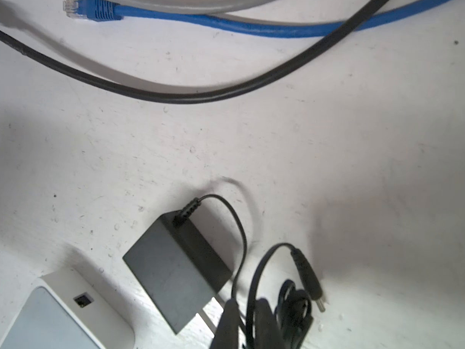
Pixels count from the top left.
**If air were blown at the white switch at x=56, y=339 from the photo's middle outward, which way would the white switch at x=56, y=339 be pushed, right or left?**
left

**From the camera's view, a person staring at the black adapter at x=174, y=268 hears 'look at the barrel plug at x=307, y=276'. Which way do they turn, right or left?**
right

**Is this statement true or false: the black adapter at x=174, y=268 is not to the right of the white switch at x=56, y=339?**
false

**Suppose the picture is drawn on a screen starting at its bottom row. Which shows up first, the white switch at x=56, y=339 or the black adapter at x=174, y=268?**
the white switch

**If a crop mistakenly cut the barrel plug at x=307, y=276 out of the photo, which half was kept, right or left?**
left

